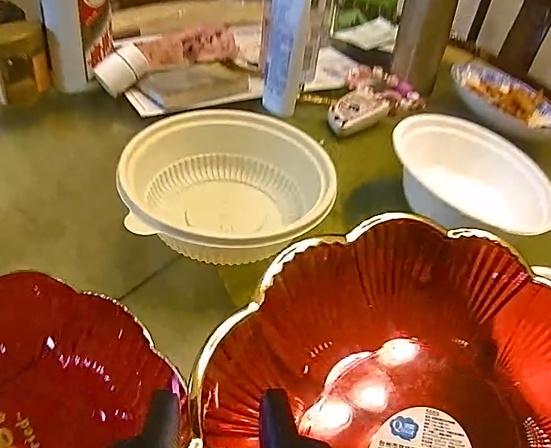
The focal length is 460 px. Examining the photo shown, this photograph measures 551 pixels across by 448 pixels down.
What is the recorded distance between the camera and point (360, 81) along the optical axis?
0.54m

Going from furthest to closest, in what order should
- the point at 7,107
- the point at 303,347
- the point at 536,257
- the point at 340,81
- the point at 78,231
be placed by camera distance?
the point at 340,81 > the point at 7,107 > the point at 536,257 > the point at 78,231 > the point at 303,347

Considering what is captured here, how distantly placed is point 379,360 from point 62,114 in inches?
17.12

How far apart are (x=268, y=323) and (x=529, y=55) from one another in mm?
1481

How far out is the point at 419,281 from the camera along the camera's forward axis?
169 mm

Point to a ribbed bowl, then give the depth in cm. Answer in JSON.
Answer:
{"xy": [227, 189], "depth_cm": 36.0}

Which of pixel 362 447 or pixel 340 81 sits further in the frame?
pixel 340 81

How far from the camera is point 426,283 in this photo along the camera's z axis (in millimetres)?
169

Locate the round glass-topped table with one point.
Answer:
[2, 211]

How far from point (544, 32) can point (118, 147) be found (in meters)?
1.35

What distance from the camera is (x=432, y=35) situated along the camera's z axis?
52.2 cm

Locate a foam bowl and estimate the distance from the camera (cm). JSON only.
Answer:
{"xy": [473, 183], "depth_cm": 40.2}

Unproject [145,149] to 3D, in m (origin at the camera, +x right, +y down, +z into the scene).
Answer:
(-0.092, -0.054, 0.317)

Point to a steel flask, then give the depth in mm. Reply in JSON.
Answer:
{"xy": [428, 11], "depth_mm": 503}

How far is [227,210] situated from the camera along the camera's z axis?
1.128 ft

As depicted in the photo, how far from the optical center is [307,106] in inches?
19.38

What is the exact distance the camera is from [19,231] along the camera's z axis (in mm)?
332

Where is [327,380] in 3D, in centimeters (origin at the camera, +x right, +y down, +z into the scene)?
(1.9, 5.4, 15.5)

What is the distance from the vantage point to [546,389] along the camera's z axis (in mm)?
153

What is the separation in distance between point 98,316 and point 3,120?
35.3cm

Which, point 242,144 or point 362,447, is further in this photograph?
point 242,144
